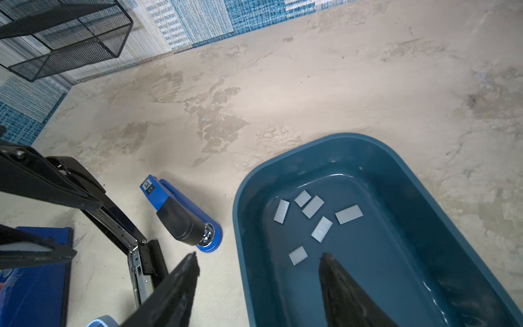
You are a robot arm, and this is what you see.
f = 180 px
With the camera turning rightward, would whatever is at the centre of the current view leave the shot earlier or later than the teal tub located at <441, 215>?

Earlier.

When listing objects in order starting from the image's left edge, does the staples come before or after the gripper?

After.

